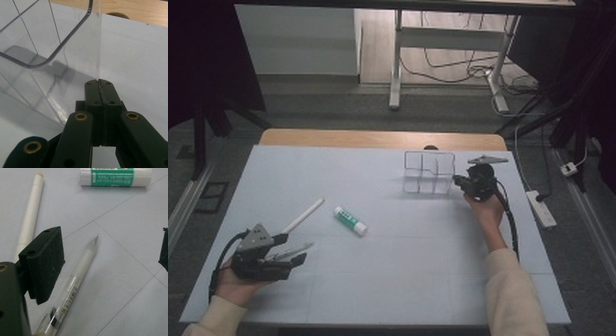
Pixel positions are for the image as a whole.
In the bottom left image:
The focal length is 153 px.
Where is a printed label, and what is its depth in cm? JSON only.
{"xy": [74, 288], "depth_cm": 13.2}
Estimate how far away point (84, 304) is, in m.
0.132
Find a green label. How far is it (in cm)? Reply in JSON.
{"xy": [115, 176], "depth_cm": 19.9}
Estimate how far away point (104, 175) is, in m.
0.197
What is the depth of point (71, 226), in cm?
17.5
